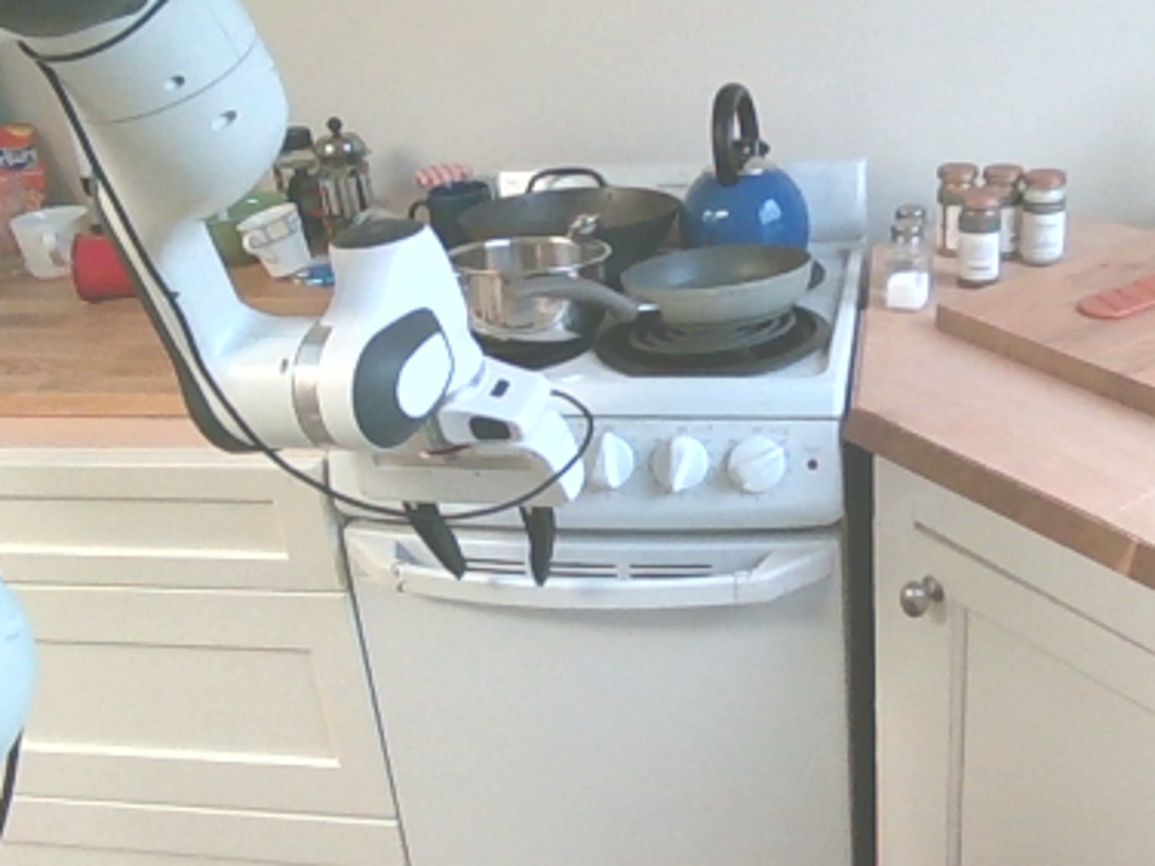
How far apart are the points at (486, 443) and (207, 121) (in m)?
0.361
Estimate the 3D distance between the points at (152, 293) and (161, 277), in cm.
1.7
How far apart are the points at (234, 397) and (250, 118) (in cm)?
23.6
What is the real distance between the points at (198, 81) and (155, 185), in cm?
7.6
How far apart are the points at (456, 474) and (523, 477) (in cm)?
6.1
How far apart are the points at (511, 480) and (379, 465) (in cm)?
12.1
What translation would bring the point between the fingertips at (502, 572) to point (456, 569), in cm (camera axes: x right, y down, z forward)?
-4.1, -0.3, 0.1
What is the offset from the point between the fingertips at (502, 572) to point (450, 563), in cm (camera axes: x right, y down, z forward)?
-4.6, -0.9, -0.3
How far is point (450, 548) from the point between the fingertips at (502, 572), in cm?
5.1
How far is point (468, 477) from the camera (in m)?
0.982
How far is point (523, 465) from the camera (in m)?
0.960
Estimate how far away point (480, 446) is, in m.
0.942
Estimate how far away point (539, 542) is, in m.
1.015
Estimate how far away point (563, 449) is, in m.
0.957
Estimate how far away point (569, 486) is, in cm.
96.2
